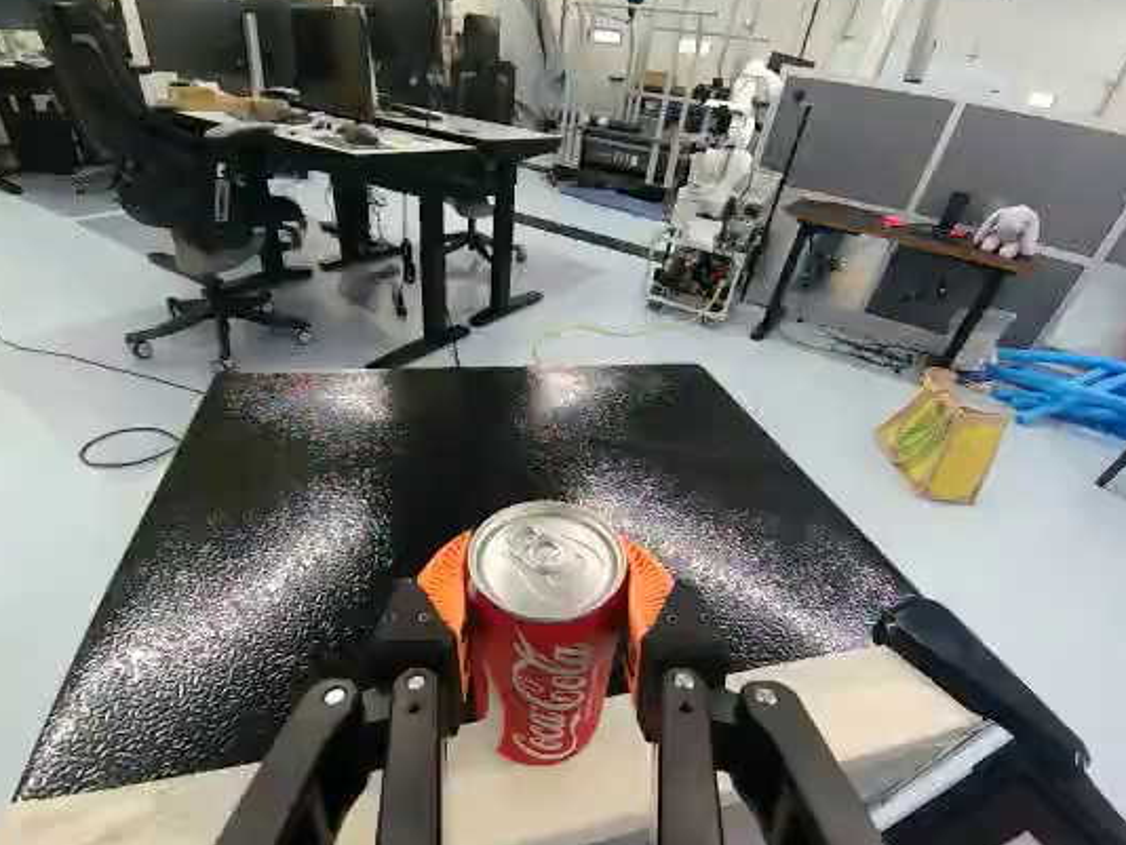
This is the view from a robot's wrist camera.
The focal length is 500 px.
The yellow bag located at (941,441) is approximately 37.3 cm in width.
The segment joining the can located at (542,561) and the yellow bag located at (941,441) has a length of 209.4 cm.
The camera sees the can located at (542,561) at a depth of 17.2 cm.
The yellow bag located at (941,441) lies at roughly 173.7 cm from the camera.
